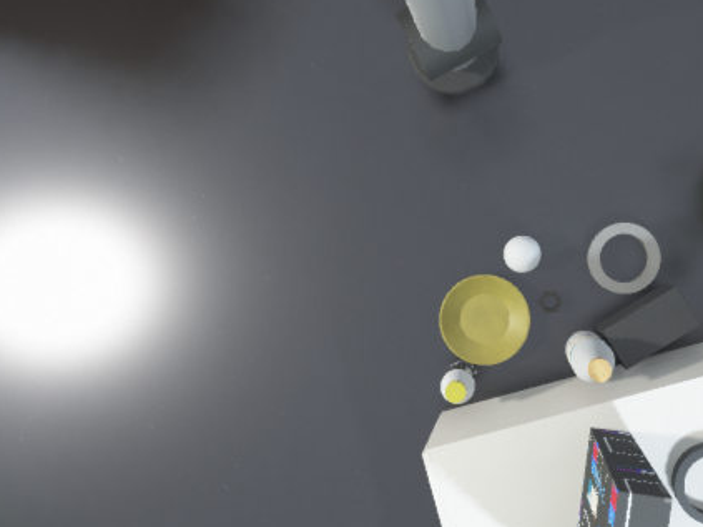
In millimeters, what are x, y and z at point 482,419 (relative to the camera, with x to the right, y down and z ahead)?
(183, 218, 1137)

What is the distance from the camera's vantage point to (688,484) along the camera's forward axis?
0.987 metres

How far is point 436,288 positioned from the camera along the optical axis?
51.26 inches

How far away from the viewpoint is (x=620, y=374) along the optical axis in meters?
1.159

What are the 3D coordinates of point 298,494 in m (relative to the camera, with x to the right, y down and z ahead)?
(-0.082, 0.371, 1.350)

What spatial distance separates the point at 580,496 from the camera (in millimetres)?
1013

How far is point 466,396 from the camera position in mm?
1174

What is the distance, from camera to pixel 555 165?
1.263 meters

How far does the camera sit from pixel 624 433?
3.259 feet

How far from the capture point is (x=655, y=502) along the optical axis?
72.9 centimetres

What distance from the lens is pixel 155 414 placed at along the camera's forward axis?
139.4 cm
